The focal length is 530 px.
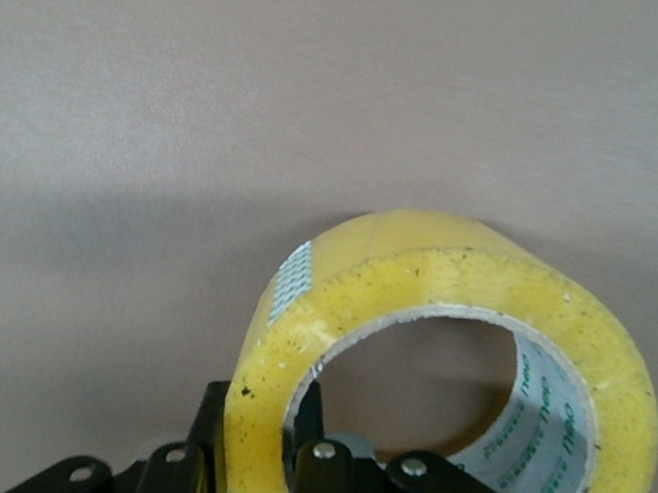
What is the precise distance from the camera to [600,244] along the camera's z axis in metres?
0.175

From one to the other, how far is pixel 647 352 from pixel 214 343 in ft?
0.481

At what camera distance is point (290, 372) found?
130 millimetres

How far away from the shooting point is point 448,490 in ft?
0.346

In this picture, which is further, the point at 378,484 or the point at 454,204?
the point at 454,204

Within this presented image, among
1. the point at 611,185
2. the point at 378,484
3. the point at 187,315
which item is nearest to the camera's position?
the point at 378,484

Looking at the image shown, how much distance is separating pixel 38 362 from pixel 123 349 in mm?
39

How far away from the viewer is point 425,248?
126mm

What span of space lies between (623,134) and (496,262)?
0.272 ft

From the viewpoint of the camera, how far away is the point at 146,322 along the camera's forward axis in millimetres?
200

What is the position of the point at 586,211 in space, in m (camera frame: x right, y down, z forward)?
(0.082, -0.011, 0.173)

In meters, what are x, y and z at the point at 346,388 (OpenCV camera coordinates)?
(0.006, 0.050, 0.189)

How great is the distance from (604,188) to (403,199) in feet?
0.206

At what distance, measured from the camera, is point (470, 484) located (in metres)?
0.108

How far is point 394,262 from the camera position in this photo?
0.125 meters

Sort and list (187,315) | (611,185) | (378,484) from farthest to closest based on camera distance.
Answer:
1. (187,315)
2. (611,185)
3. (378,484)

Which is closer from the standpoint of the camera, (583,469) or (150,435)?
(583,469)

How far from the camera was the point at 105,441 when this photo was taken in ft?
0.679

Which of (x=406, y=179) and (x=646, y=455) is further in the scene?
(x=406, y=179)

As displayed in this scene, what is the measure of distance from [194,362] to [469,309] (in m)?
0.114

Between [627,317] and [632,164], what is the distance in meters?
0.050

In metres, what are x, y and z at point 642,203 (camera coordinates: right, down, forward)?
(0.100, -0.014, 0.173)

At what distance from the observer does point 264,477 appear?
0.445 feet
